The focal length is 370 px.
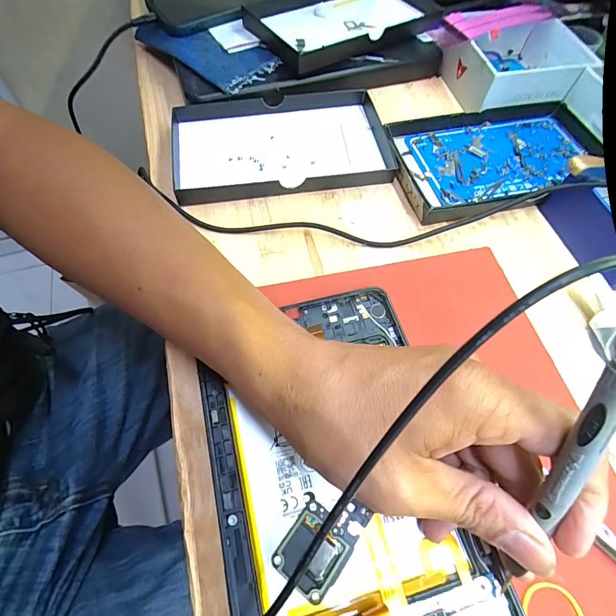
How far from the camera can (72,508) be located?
1.018 feet

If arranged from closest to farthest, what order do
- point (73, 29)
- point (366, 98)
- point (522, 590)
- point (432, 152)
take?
point (522, 590) → point (432, 152) → point (366, 98) → point (73, 29)

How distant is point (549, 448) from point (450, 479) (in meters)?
0.04

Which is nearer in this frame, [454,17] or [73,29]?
[454,17]

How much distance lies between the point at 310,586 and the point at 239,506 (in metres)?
0.05

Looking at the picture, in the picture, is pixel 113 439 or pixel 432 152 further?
pixel 113 439

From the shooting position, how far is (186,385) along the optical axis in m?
0.22

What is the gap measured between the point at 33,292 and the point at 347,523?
1.565 ft

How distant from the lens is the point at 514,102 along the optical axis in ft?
1.07

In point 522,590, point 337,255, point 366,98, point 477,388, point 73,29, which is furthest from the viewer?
point 73,29

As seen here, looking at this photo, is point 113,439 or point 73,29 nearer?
point 113,439

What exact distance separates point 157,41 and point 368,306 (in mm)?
358

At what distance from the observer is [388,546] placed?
17.5 cm

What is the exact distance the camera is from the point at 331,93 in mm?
320

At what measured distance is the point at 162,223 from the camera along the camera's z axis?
0.646ft

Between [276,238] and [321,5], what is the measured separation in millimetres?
268

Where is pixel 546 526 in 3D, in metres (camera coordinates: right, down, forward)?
(0.088, 0.080, 0.137)

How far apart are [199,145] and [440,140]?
9.20 inches

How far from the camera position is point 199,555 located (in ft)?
0.60

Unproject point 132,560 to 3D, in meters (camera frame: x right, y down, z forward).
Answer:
(-0.147, 0.212, 0.310)

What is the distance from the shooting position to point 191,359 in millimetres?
228

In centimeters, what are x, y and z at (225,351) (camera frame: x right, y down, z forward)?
(-3.7, 1.9, 16.3)

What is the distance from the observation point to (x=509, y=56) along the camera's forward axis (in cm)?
38.3
